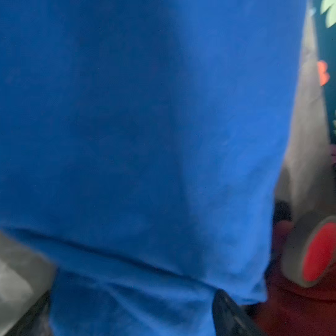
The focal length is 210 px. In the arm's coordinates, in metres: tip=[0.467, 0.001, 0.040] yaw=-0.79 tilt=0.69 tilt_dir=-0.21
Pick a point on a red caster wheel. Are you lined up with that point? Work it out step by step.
Red caster wheel: pixel (316, 250)
Going straight down, the gripper lands at: (135, 303)
Error right in the image: about 0.142 m
Error up in the image: about -0.001 m
Image right, in the arm's axes = (cos(yaw), sin(yaw)) = (cos(-0.79), sin(-0.79)) = (0.704, -0.710)
Image up, in the arm's axes = (-sin(yaw), cos(yaw)) = (0.710, 0.704)
Move = error right * image right + error up * image up = 0.142 * (0.704, -0.710) + (-0.001) * (0.710, 0.704) = (0.099, -0.102) m
Target = tip + move = (0.467, 0.001) + (0.099, -0.102) = (0.566, -0.101) m
Length of the move = sqrt(0.099^2 + (-0.102)^2) = 0.142 m
Lined up (within 0.02 m)? 0.142 >= 0.02, so no
